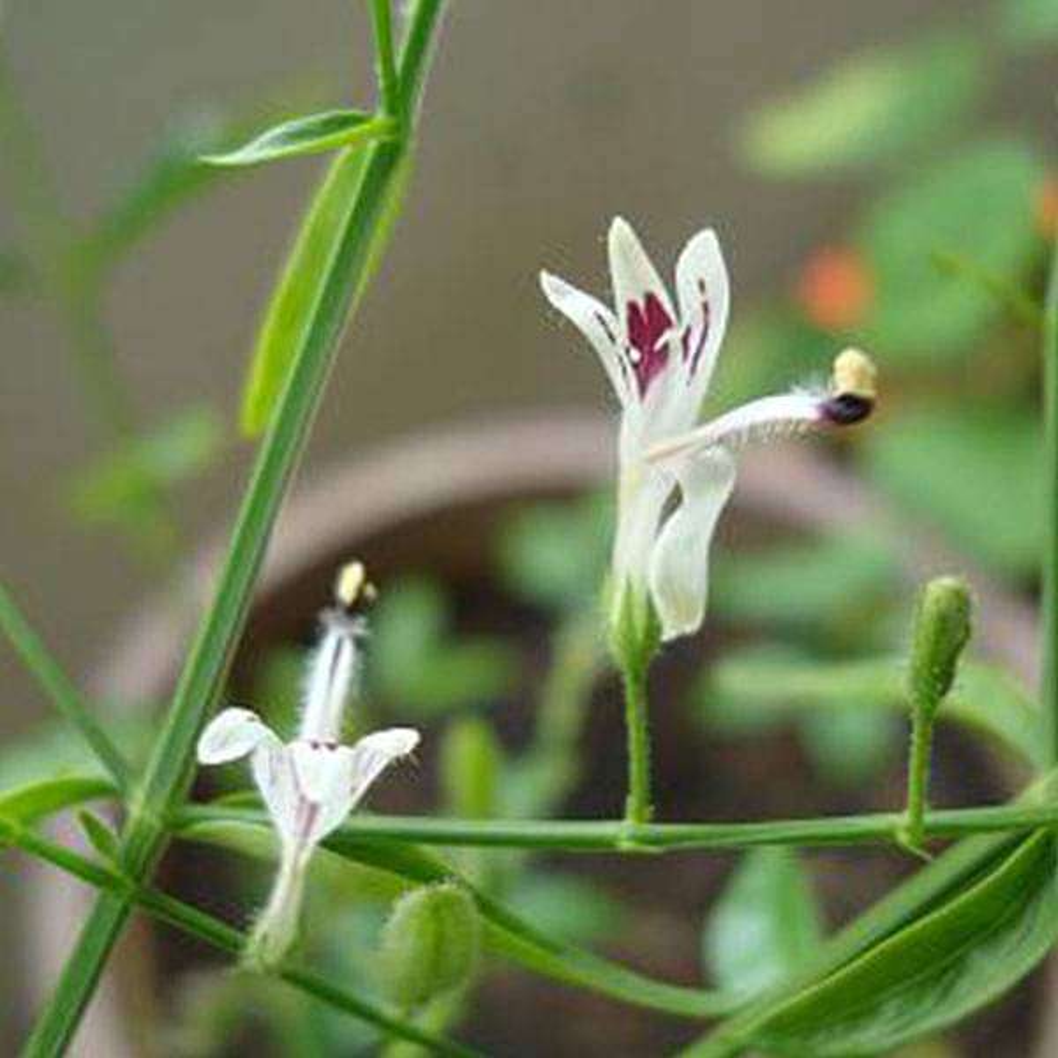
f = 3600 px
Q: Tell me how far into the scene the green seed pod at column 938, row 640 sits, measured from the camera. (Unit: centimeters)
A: 12.5 centimeters or so.
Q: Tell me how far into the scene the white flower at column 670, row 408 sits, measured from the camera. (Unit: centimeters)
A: 12.4 centimeters or so.
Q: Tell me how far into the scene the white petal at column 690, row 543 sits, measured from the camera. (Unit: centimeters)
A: 12.4 centimeters or so.
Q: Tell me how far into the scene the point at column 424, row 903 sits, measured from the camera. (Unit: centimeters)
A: 12.7 centimeters or so.
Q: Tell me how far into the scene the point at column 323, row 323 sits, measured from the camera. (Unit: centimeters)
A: 12.1 centimeters or so.
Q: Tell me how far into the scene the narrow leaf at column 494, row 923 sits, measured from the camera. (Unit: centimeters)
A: 13.2 centimeters or so.
